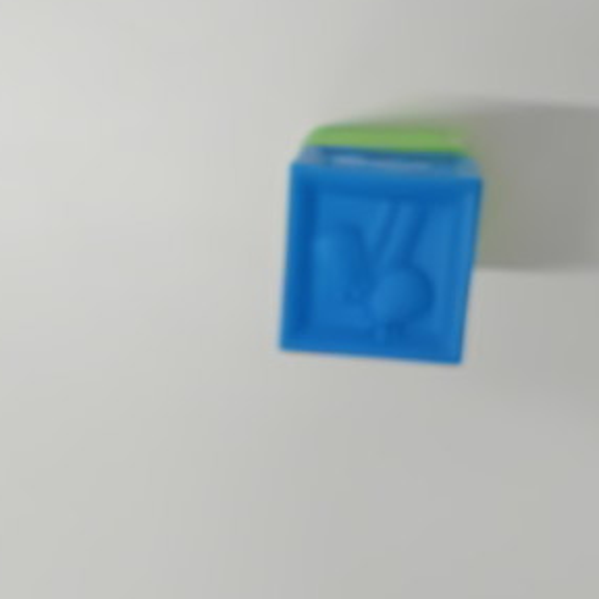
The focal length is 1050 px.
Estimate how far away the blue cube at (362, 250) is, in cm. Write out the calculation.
True size ≈ 5.2 cm
Edge pixels: (288, 245), (472, 259)
Size in pixels = √((472 - 288)² + (259 - 245)²) = 185 px
Distance from the camera = focal length × true size / size in pixels = 1050 × 5.2 / 185 = 29.5 cm
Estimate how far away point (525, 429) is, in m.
0.416
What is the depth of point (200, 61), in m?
0.376
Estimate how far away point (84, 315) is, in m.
0.403
